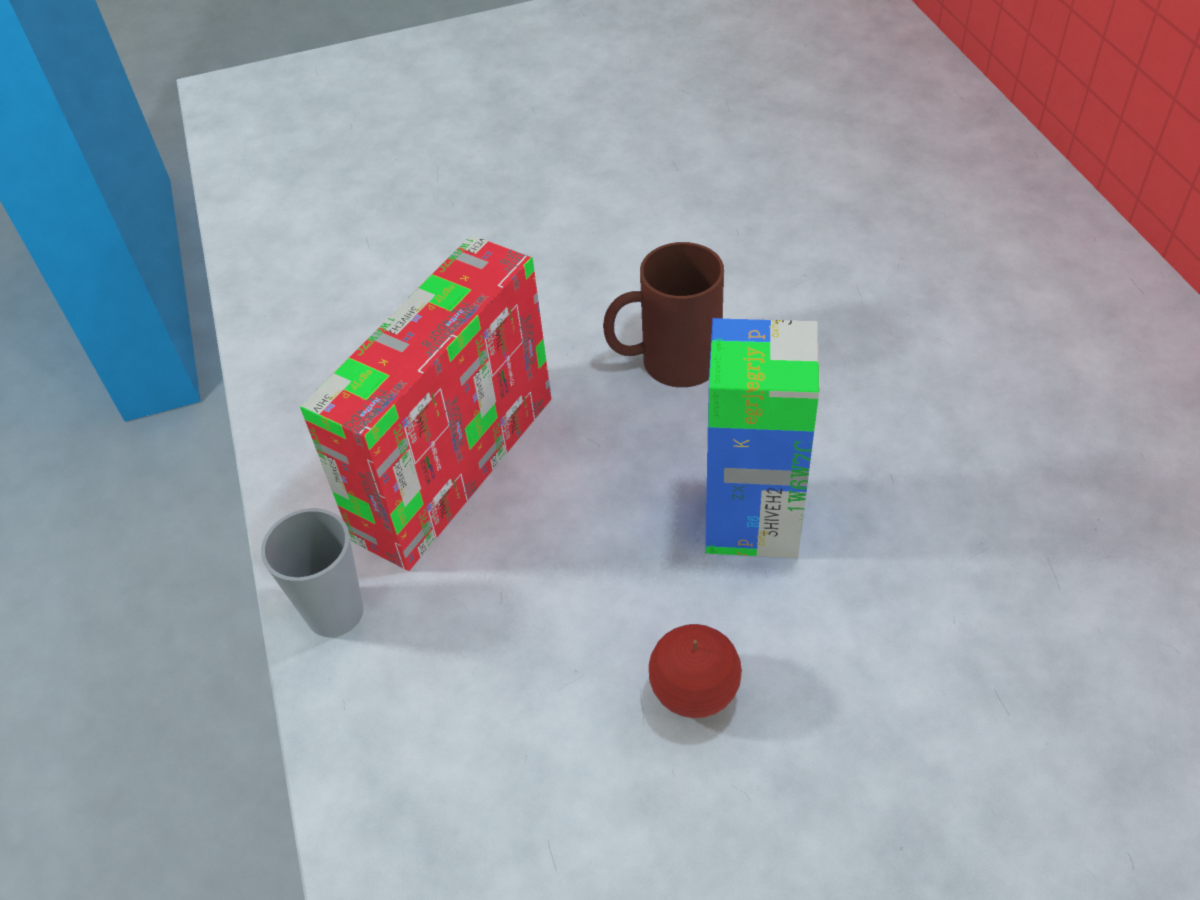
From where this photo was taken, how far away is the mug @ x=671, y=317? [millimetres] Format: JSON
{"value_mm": 1010}
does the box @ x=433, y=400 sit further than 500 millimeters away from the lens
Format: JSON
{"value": true}
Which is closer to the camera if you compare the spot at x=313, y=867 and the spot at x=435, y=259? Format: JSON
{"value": "spot at x=313, y=867"}
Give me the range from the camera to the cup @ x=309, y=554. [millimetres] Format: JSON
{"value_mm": 918}
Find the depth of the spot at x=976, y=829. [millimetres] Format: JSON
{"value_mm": 800}
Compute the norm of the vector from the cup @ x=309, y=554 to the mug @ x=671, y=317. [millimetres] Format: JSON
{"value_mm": 361}
